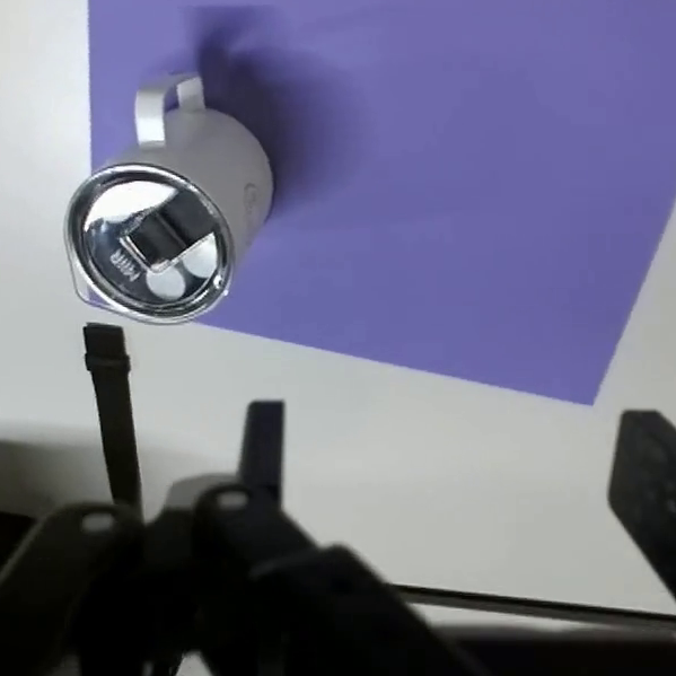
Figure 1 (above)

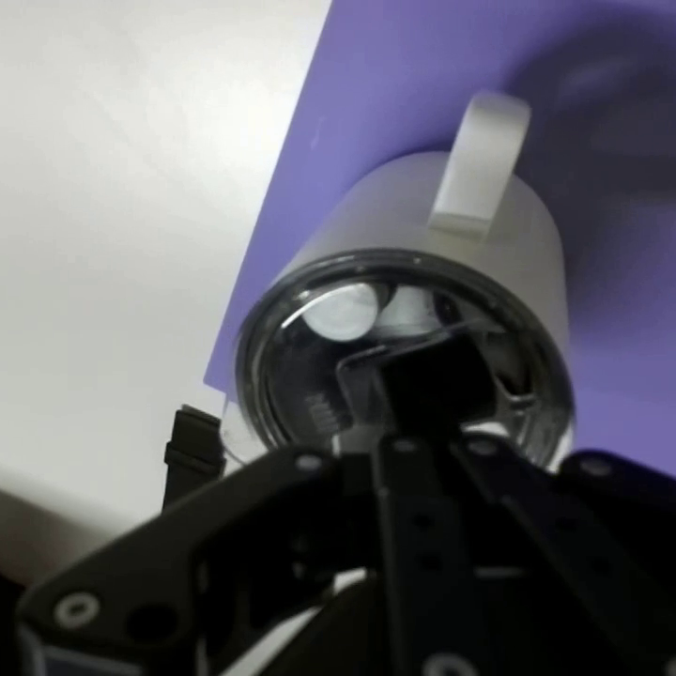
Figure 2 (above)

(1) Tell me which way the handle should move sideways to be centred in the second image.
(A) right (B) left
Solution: B
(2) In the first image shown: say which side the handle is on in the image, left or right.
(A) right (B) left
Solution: B
